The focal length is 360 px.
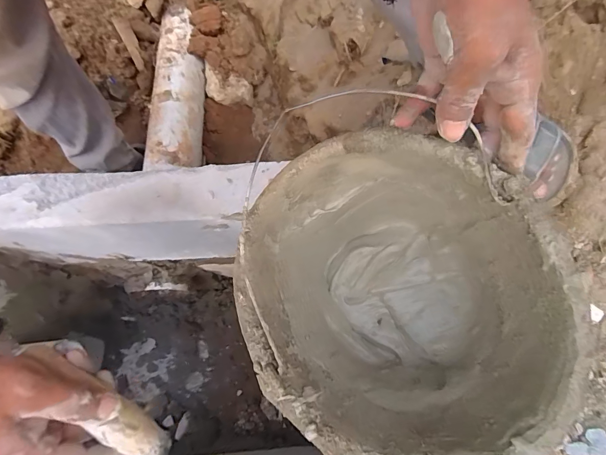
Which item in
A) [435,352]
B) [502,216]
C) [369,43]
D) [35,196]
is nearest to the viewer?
[502,216]

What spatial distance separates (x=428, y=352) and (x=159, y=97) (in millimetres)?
774

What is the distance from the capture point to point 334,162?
0.29m

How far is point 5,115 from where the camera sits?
79.3 cm

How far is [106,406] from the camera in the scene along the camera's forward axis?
283 mm

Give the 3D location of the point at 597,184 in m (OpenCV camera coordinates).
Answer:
(0.408, -0.059, 0.470)

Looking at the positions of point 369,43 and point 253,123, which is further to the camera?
point 253,123

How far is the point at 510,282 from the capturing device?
277 millimetres

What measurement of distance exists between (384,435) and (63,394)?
226 mm

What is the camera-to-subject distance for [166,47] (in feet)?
2.85

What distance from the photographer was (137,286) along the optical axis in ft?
2.29

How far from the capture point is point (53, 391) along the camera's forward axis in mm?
267

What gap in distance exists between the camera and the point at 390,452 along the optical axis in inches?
9.11

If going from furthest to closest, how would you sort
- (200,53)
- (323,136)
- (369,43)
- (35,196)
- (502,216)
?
(200,53)
(323,136)
(369,43)
(35,196)
(502,216)

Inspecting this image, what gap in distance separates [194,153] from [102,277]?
1.031 feet

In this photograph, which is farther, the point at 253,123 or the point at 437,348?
the point at 253,123

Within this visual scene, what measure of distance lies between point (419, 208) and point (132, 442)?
1.014 ft

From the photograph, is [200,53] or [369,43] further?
[200,53]

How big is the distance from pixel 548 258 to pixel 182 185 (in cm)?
40.0

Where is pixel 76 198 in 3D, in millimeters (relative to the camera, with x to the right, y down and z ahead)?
(-280, -36, 472)

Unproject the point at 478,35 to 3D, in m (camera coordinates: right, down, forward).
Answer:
(0.094, -0.103, 0.185)

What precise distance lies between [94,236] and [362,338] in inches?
15.17

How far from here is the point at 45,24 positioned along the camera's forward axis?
519mm
